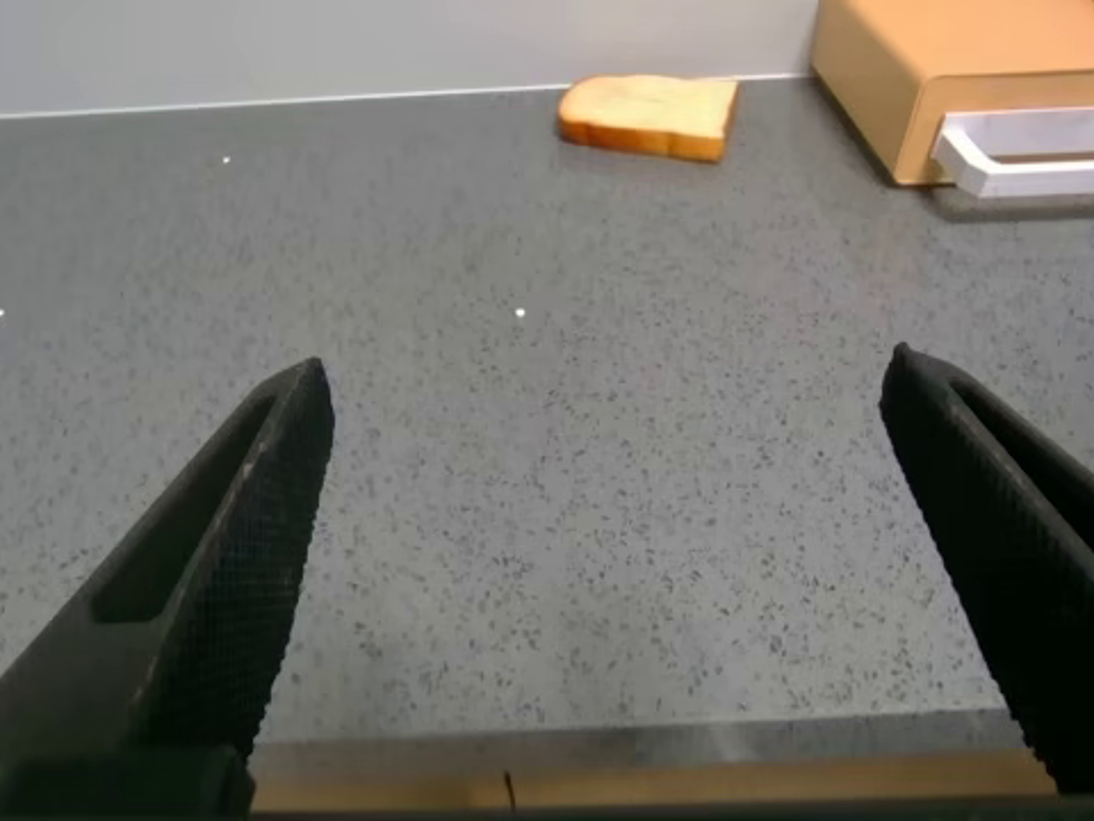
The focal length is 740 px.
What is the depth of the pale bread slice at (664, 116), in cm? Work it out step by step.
Real span ≈ 13.3 cm
Edges: (559, 110), (729, 121)
Span in pixels = √((729 - 559)² + (121 - 110)²) = 170 px
Depth = focal length · real span / span in pixels = 740 · 13.3 / 170 = 57.9 cm
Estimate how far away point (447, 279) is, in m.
0.479
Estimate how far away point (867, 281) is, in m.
0.464
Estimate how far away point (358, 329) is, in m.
0.447
